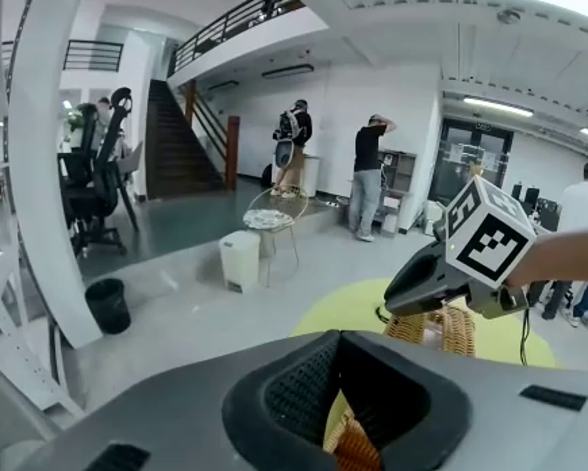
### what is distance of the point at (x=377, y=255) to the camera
About 2311 mm.

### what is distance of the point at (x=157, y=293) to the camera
About 1430 mm.

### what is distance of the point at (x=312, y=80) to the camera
About 3326 mm.

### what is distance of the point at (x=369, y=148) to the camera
About 2405 mm.

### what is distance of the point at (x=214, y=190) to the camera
About 3421 mm.

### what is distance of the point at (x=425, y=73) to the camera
About 2146 mm.

